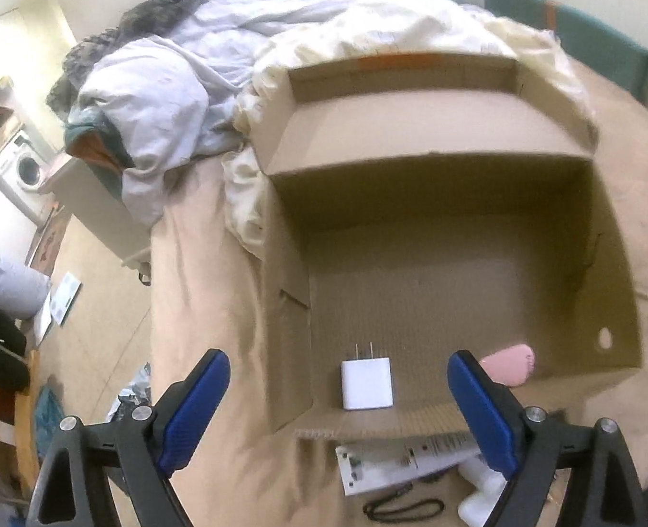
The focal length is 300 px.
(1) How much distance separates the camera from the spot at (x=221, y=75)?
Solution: around 49.1 centimeters
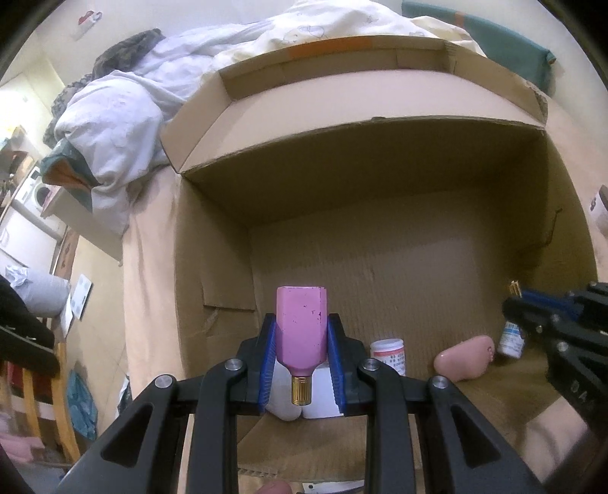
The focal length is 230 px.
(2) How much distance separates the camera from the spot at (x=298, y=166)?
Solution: around 14.0 centimeters
